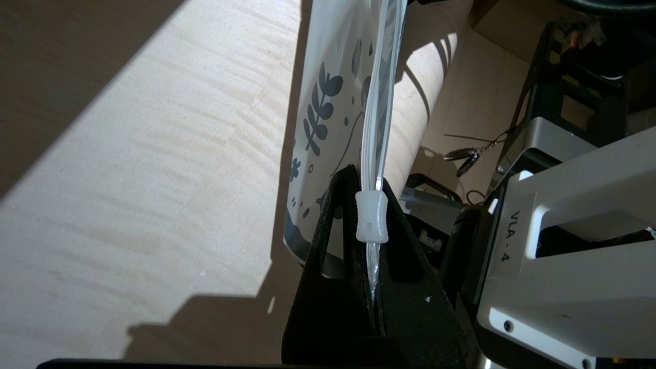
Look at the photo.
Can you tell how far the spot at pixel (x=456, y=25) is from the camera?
About 31.4 cm
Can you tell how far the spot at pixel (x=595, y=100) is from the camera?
About 45.8 cm
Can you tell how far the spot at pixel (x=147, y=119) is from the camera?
About 20.4 cm
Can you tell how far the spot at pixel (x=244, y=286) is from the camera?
About 19.2 cm
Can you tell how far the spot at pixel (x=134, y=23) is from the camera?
About 22.0 cm
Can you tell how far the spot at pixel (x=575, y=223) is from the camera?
About 37.1 cm
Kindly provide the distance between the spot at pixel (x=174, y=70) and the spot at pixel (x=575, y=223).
About 42.3 cm
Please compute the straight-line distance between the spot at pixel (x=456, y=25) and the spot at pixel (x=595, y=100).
About 29.0 cm
